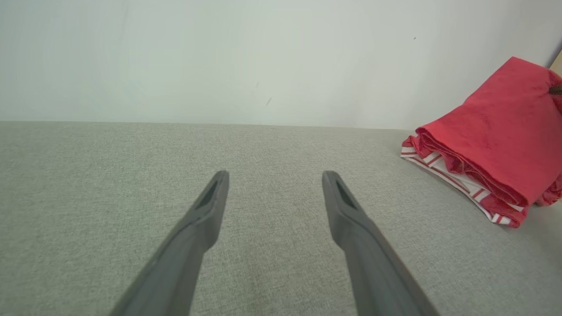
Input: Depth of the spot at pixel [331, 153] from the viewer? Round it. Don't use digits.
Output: thirty-four centimetres
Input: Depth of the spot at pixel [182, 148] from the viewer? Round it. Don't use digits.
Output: twenty-six centimetres
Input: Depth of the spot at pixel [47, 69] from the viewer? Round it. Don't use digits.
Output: thirty-three centimetres
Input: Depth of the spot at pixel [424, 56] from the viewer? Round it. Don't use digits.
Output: sixty-four centimetres
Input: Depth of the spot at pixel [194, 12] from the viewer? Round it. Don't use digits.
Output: thirty-eight centimetres
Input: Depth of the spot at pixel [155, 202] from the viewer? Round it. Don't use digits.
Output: eighteen centimetres
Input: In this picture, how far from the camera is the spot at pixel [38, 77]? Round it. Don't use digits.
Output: thirty-three centimetres
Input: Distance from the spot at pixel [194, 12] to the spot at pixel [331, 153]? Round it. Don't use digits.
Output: thirty-two centimetres
